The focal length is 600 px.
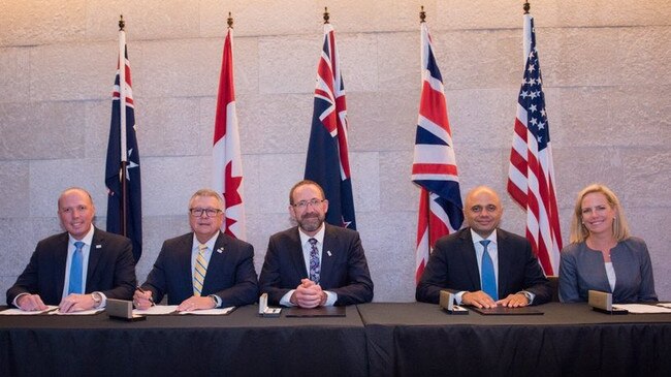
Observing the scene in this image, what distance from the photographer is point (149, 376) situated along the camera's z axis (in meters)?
2.60

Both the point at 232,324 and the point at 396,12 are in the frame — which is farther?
the point at 396,12

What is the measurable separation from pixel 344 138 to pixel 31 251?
3.02 meters

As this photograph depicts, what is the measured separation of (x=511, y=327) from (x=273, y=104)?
340 cm

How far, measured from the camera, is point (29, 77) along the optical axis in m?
5.48

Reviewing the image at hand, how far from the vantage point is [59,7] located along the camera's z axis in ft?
18.1

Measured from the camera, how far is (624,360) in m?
2.57

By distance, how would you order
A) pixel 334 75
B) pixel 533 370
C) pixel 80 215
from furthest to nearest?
pixel 334 75 → pixel 80 215 → pixel 533 370

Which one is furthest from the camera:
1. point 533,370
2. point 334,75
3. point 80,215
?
point 334,75

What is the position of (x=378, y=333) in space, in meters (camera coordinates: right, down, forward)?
(0.18, 0.62, 2.59)

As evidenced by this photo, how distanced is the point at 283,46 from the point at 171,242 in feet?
7.19

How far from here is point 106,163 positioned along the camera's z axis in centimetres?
490

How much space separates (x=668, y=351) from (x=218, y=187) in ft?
11.1

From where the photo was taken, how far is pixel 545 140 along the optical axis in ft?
15.8

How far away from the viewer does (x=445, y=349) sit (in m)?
2.58

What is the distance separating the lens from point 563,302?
372 centimetres

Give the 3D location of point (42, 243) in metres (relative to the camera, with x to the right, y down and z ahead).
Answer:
(-2.02, 0.38, 4.14)

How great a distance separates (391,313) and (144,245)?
10.4 ft

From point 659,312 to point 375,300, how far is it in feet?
9.00

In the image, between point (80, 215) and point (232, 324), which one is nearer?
point (232, 324)

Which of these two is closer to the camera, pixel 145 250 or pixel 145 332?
pixel 145 332

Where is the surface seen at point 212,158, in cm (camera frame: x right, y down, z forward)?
(-105, -26, 512)

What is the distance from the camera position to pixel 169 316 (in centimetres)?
298
